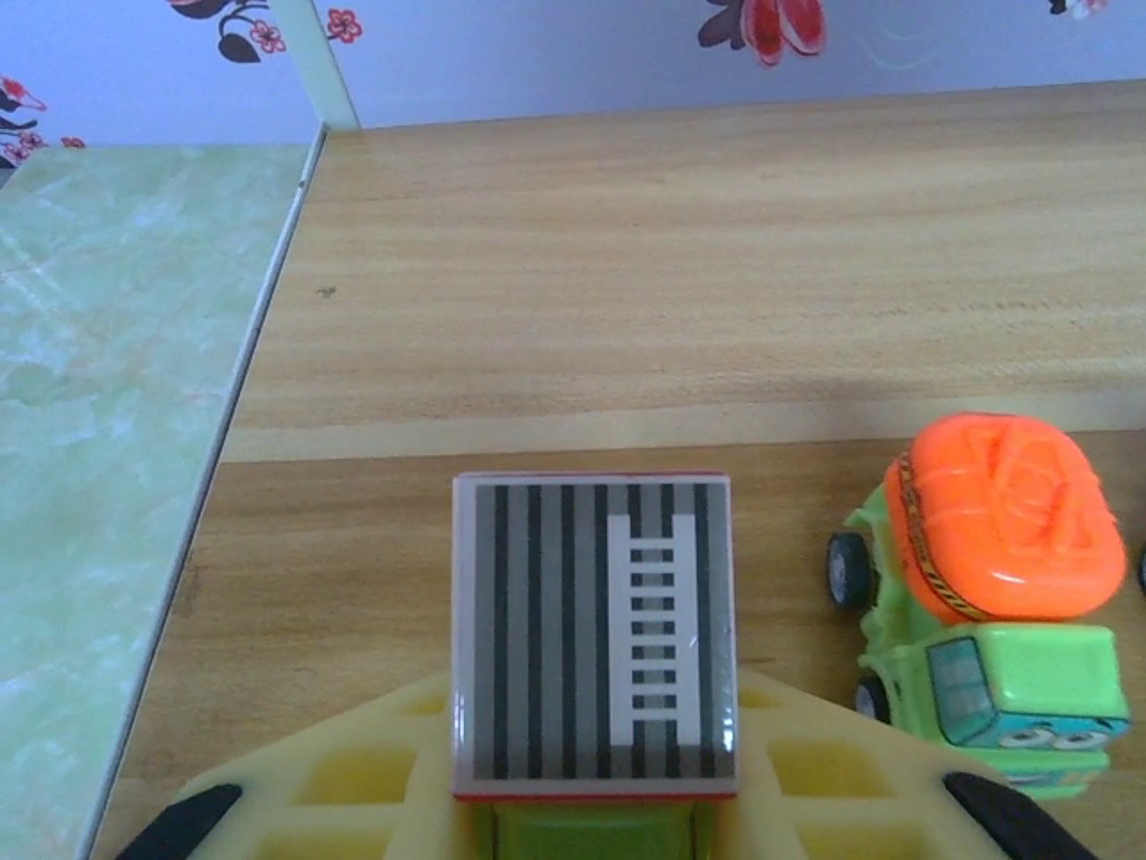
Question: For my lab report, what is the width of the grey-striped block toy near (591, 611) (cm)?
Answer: Approximately 2.7 cm.

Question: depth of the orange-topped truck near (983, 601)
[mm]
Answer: The camera is 89 mm from the orange-topped truck near (983, 601).

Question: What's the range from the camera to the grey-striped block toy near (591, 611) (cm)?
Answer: 6.6 cm, roughly.

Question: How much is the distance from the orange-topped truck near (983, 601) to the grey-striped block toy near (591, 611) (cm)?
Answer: Close to 5.6 cm.

